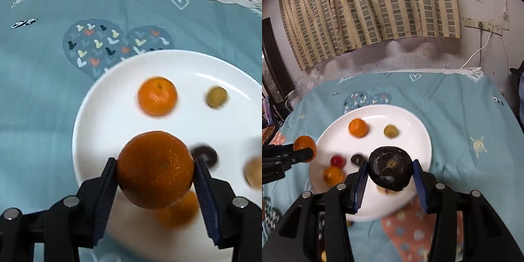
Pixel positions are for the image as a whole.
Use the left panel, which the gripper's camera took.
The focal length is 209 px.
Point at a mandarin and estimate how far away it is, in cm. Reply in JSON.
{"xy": [155, 169], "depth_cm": 10.0}
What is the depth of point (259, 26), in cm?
40.7
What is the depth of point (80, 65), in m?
0.270
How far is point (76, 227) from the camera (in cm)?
6.3
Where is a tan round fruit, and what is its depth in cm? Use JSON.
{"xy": [261, 173], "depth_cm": 19.3}
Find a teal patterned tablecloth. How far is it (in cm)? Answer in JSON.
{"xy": [2, 84], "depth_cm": 22.9}
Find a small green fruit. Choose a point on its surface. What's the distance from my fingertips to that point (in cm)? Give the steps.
Where the fingertips would meet: pixel (154, 163), depth ≈ 13.1 cm
Small green fruit: pixel (216, 97), depth ≈ 25.0 cm
Ahead = object depth − fingertip depth = 25.0 − 13.1 = 11.9 cm
Right of the fingertips ≈ 7.7 cm
Down from the fingertips ≈ -4.9 cm
Total distance = √(ahead² + right² + down²) = √(11.9² + 7.7² + (-4.9)²) = 15.0 cm
